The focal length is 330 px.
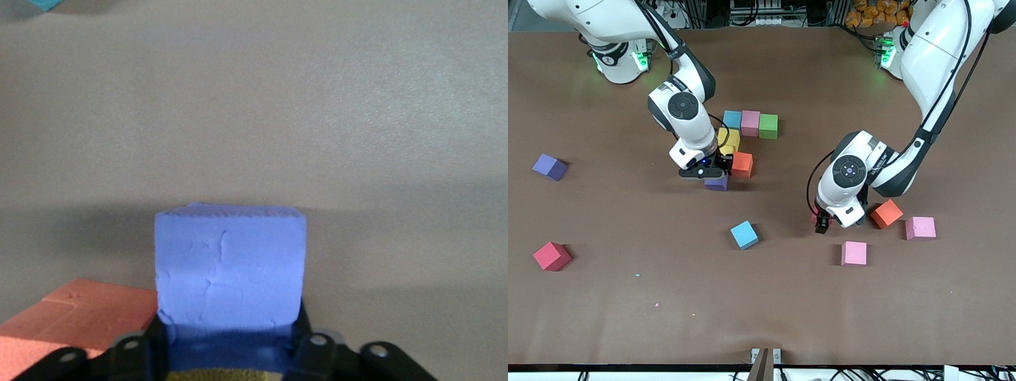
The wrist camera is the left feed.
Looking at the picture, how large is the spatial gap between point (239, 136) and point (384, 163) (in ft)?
0.264

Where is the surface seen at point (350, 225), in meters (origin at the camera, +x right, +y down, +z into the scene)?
(0.054, 0.020, 0.181)

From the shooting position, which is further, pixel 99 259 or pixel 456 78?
pixel 99 259

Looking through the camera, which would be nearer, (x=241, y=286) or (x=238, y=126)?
(x=241, y=286)

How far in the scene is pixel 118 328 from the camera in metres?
0.147

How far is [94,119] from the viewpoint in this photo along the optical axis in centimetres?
18.6

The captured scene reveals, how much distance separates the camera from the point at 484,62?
170mm

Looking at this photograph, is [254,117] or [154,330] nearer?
[154,330]

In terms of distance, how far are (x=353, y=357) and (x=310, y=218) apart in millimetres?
82

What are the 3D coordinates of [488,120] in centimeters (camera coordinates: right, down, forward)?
(12.5, -3.8, 17.2)

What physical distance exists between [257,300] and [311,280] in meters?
0.072

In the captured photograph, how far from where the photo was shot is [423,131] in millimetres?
175

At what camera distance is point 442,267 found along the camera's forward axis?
18.0cm

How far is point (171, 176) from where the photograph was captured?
18.5cm

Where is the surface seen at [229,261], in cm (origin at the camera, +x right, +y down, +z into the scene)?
(-0.9, 2.6, 11.9)

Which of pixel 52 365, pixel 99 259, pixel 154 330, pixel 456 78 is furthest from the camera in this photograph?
pixel 99 259

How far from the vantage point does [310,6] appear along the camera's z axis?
0.571 ft

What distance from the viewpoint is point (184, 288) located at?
0.122 m

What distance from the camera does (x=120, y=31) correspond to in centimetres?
18.1

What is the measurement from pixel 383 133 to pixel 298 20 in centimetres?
7.6

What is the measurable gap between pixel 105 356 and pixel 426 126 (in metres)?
0.183

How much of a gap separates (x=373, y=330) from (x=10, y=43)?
0.265m

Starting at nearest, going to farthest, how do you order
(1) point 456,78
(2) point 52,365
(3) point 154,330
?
(2) point 52,365
(3) point 154,330
(1) point 456,78
